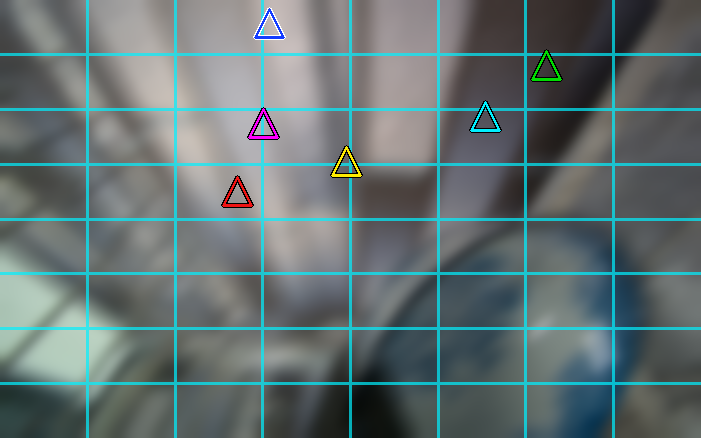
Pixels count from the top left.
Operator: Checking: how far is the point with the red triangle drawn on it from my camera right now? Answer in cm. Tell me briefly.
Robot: 35.1 centimetres, roughly.
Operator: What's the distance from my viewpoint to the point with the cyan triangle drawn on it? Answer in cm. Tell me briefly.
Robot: Estimated at 24.9 centimetres.
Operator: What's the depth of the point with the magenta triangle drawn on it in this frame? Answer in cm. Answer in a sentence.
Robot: It's 27.9 centimetres away.
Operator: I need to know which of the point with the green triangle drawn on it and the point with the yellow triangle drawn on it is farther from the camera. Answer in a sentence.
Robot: the point with the yellow triangle drawn on it
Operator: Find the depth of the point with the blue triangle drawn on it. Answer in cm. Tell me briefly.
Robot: Somewhere near 21.8 centimetres.
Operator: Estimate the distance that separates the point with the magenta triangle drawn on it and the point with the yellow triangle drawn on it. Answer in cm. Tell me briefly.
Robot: Roughly 10.3 centimetres in a straight line.
